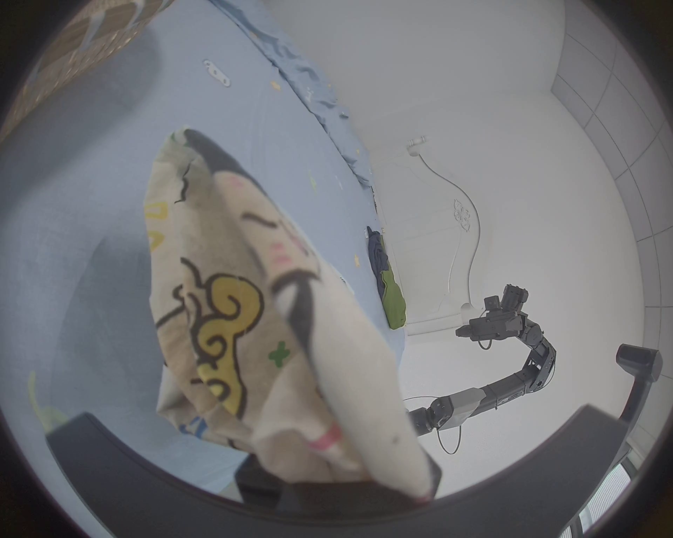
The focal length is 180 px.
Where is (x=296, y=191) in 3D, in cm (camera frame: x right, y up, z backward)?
(-6.1, 12.1, -26.5)

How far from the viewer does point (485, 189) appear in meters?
0.94

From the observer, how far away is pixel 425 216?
110.2 cm

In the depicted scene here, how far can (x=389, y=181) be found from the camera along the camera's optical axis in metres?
1.24

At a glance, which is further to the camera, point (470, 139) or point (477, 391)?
point (470, 139)

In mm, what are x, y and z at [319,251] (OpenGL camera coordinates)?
(-27, 29, -294)

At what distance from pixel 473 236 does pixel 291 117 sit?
1163 millimetres

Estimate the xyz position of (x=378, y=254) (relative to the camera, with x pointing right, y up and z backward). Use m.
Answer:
(0.154, 0.053, -0.654)

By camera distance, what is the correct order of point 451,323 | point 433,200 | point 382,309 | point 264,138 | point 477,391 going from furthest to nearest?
1. point 433,200
2. point 451,323
3. point 382,309
4. point 477,391
5. point 264,138

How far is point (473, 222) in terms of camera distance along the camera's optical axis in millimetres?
971

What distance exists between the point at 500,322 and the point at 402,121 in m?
1.71

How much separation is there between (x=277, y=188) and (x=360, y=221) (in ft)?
1.51

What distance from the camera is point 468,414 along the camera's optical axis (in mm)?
341

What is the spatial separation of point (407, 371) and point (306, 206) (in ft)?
3.79

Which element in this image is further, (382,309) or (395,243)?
(395,243)

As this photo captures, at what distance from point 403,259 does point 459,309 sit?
471 mm

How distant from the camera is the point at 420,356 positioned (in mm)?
987

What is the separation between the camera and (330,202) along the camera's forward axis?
0.39m

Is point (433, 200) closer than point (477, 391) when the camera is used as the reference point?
No

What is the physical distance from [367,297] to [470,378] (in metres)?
0.98

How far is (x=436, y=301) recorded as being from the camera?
102.7 centimetres

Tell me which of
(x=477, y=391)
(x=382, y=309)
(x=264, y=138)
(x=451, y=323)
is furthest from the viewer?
(x=451, y=323)

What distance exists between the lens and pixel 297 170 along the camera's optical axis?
0.28m
